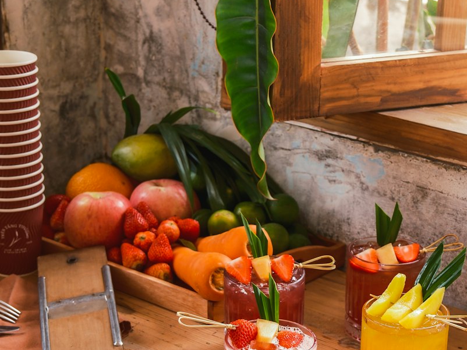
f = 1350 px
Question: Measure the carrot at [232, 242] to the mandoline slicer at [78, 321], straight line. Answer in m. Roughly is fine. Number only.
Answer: 0.2

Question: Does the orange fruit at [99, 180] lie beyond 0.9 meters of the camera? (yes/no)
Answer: Yes

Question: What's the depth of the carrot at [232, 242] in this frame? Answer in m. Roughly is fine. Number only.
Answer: 1.5

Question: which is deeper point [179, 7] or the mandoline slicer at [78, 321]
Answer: point [179, 7]

